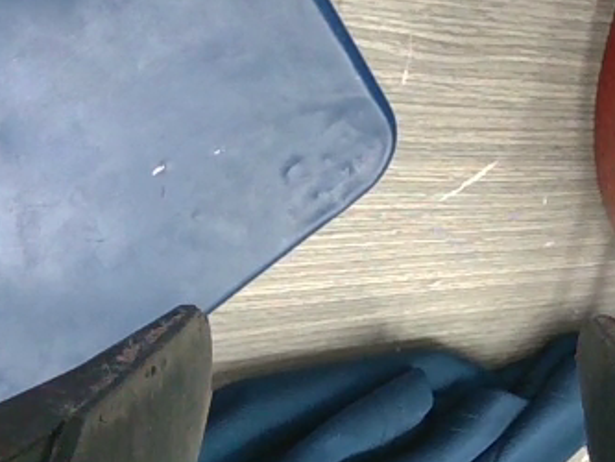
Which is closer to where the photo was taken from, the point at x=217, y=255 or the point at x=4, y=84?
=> point at x=4, y=84
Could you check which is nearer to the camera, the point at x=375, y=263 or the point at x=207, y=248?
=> point at x=207, y=248
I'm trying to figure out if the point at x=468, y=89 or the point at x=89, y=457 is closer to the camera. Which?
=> point at x=89, y=457
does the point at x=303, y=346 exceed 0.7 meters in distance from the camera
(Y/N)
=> N.
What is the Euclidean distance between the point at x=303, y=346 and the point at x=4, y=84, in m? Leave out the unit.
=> 0.148
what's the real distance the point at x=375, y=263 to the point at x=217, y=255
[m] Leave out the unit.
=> 0.069
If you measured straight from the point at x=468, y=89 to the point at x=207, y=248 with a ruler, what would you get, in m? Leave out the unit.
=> 0.102
